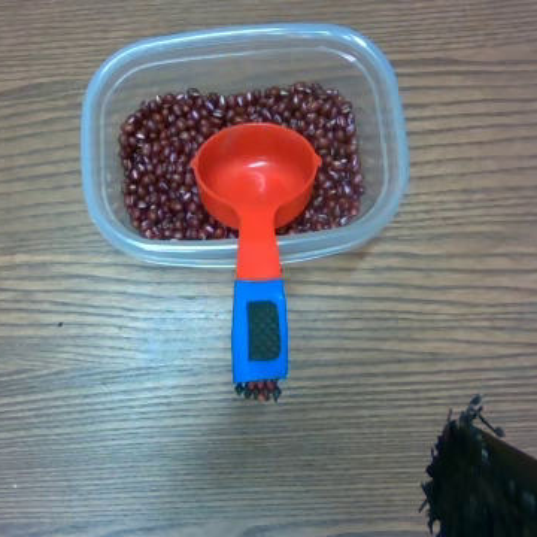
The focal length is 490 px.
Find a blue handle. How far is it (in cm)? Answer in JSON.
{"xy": [258, 333], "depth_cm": 20.0}
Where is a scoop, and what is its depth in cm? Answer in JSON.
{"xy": [255, 163], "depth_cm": 28.4}
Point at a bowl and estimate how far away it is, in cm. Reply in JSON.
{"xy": [239, 58], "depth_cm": 25.5}
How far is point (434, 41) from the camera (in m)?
0.316
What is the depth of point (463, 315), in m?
0.288
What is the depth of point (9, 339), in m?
0.303
